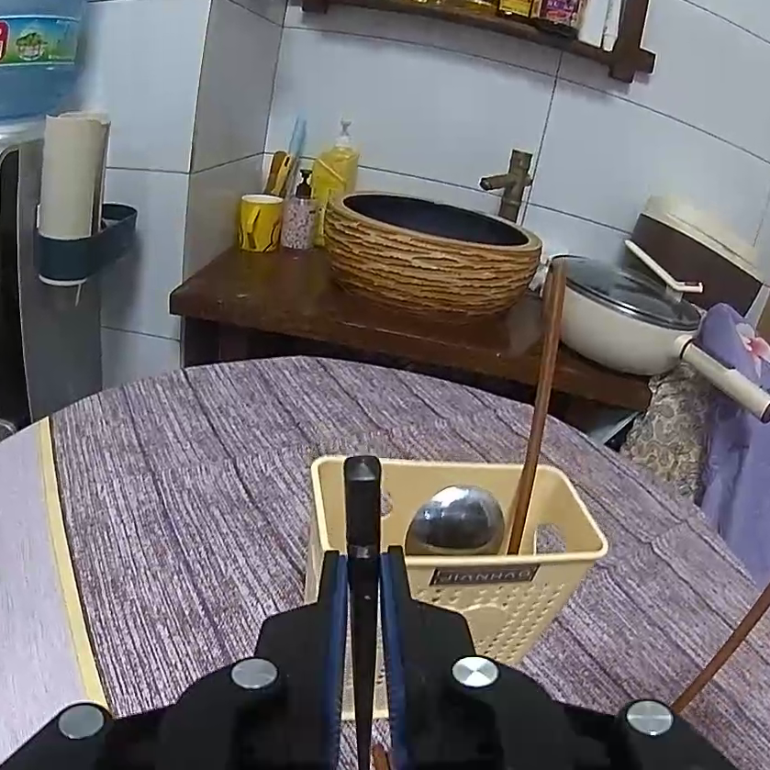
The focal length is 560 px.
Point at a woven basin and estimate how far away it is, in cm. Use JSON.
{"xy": [435, 254], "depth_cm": 79.7}
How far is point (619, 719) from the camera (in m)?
0.07
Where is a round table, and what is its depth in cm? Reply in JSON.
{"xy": [196, 500], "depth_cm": 45.4}
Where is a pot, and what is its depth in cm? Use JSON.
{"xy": [626, 327], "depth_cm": 77.6}
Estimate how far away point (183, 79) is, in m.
0.72
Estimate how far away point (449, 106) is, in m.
1.05
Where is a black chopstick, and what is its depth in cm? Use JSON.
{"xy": [362, 500], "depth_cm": 12.4}
